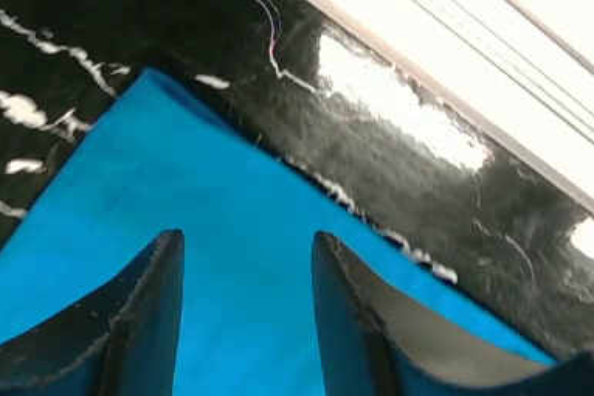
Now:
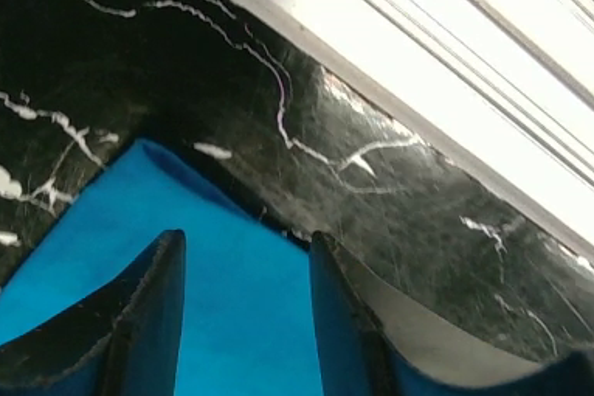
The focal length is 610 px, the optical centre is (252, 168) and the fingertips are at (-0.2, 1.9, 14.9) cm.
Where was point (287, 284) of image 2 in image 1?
[282, 207]
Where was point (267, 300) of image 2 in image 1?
[263, 221]
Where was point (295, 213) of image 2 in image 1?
[287, 140]
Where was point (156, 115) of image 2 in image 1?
[162, 48]
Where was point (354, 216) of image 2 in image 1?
[340, 142]
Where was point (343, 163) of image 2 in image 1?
[329, 93]
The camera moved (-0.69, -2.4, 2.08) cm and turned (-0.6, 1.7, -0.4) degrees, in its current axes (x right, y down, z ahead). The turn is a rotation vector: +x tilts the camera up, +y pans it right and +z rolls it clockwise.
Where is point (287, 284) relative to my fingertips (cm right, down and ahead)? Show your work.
Match in image 1: (282, 207)
Lens distortion: small
Corrected for the turn = (282, 207) rotated by (0.6, -1.7, 0.4) degrees = (264, 201)
Parallax in y = 201 - 284 = -83 px
Pixels from centre = 201 - 168 = 33 px
Depth = (focal length * move down - pixels from centre * move ahead) / parallax = (610 * (-2.4) - 33 * 2.08) / (-83) = (-1464 - 68.64) / (-83) = -1532.64 / (-83) = 18.5 cm
Right of the camera = (x - centre x) * depth / focal length = (287 - 252) * 18.5 / 610 = 1.1 cm
Down from the camera = (y - centre y) * depth / focal length = (284 - 168) * 18.5 / 610 = 3.5 cm
Offset = (right, down, depth) - fingertips = (1.1, 3.5, 18.5) - (-0.2, 1.9, 14.9) = (1.3, 1.6, 3.6) cm
Would closing now pinch that exact spot? no
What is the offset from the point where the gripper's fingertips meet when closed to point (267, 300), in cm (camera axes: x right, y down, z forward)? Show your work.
Match in image 1: (263, 221)
Lens distortion: small
Corrected for the turn = (263, 221) rotated by (0.6, -1.7, 0.4) degrees = (245, 215)
Parallax in y = 215 - 300 = -85 px
Pixels from centre = 215 - 168 = 47 px
Depth = (focal length * move down - pixels from centre * move ahead) / parallax = (610 * (-2.4) - 47 * 2.08) / (-85) = (-1464 - 97.76) / (-85) = -1561.76 / (-85) = 18.4 cm
Right of the camera = (x - centre x) * depth / focal length = (267 - 252) * 18.4 / 610 = 0.5 cm
Down from the camera = (y - centre y) * depth / focal length = (300 - 168) * 18.4 / 610 = 4.0 cm
Offset = (right, down, depth) - fingertips = (0.5, 4.0, 18.4) - (-0.2, 1.9, 14.9) = (0.7, 2.1, 3.5) cm
Would closing now pinch that exact spot? no
